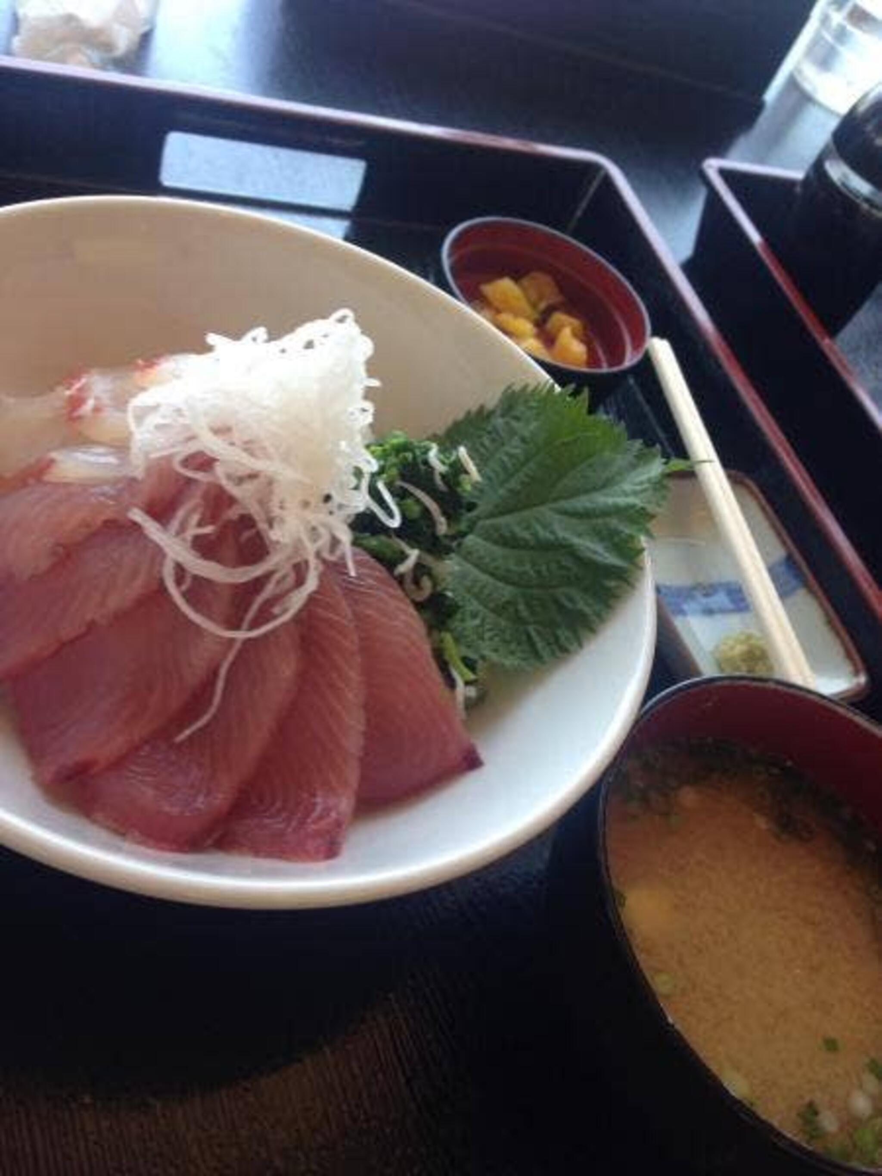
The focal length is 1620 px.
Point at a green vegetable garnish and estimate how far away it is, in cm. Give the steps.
Location: (515, 527)
Edges: (419, 612), (623, 430)
Size in the image = √((623 - 419)² + (612 - 430)²) = 273 px
True size ≈ 7.8 cm
Distance from the camera = focal length · true size / size in the image = 1620 · 7.8 / 273 = 46.3 cm
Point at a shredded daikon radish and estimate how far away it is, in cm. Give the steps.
Location: (266, 455)
Edges: (227, 635), (298, 328)
Size in the image = √((298 - 227)² + (635 - 328)²) = 315 px
True size ≈ 8.1 cm
Distance from the camera = focal length · true size / size in the image = 1620 · 8.1 / 315 = 41.7 cm
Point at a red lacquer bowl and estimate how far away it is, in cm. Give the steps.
Location: (573, 280)
Edges: (458, 226), (644, 351)
Size in the image = √((644 - 458)² + (351 - 226)²) = 224 px
True size ≈ 8.3 cm
Distance from the camera = focal length · true size / size in the image = 1620 · 8.3 / 224 = 60.0 cm
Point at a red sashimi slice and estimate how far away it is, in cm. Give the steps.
Location: (309, 746)
Edges: (281, 856), (335, 576)
Size in the image = √((335 - 281)² + (856 - 576)²) = 285 px
True size ≈ 7.1 cm
Distance from the camera = focal length · true size / size in the image = 1620 · 7.1 / 285 = 40.4 cm
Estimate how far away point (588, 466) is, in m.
0.47
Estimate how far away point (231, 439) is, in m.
0.41
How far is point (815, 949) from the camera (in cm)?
43.9
